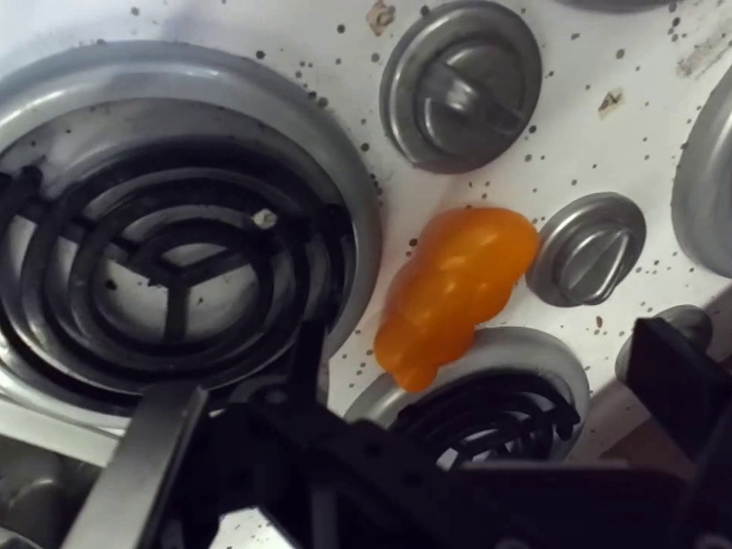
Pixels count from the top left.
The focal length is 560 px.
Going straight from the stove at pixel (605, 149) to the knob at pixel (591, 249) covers 3.9 centimetres.
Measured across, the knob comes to 5.3 centimetres.
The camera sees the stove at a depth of 20.9 centimetres.
